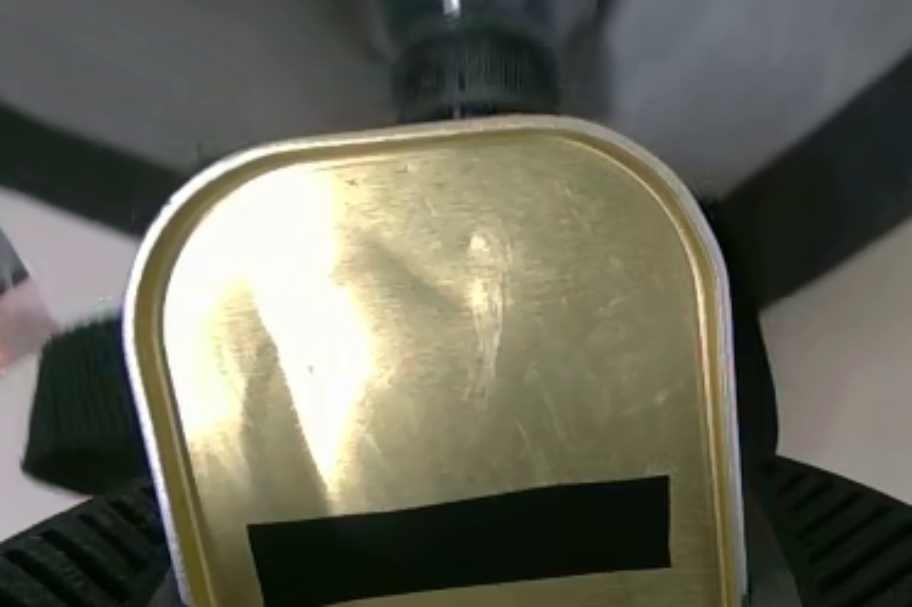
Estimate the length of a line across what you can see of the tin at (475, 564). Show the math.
True span ≈ 5.5 cm
Edge pixels: (178, 583), (740, 549)
Apparent span = sqrt((740 - 178)^2 + (583 - 549)^2) = 563 px
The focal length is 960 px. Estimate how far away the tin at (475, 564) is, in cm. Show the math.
Depth = focal length * true span / apparent span = 960 * 5.5 / 563 = 9.4 cm
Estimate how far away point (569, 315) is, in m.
0.092
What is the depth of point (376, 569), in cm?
9.3
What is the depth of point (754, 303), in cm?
24.1
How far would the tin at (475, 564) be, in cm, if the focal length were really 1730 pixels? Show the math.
Depth = focal length * true span / apparent span = 1730 * 5.5 / 563 = 16.9 cm
